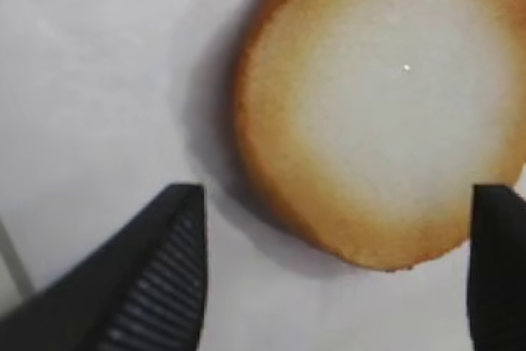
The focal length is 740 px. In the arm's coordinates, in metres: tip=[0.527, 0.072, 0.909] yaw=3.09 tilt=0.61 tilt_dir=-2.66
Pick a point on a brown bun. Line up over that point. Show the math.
Brown bun: pixel (393, 71)
Going straight down, the gripper lands at: (183, 160)
Gap right in the picture ≈ 0.050 m
Gap up in the picture ≈ 0.022 m
Picture right, in the arm's axes = (cos(yaw), sin(yaw)) = (cos(3.09), sin(3.09)) = (-0.999, 0.052)
Picture up, in the arm's axes = (-sin(yaw), cos(yaw)) = (-0.052, -0.999)
Move = gap right × picture right + gap up × picture up = 0.050 × (-0.999, 0.052) + 0.022 × (-0.052, -0.999) = (-0.051, -0.019) m
New position = tip + move = (0.527, 0.072) + (-0.051, -0.019) = (0.476, 0.053) m
Distance to move = √((-0.051)² + (-0.019)²) = 0.054 m
Already lined up (within 0.02 m)? 0.054 ≥ 0.02, so no
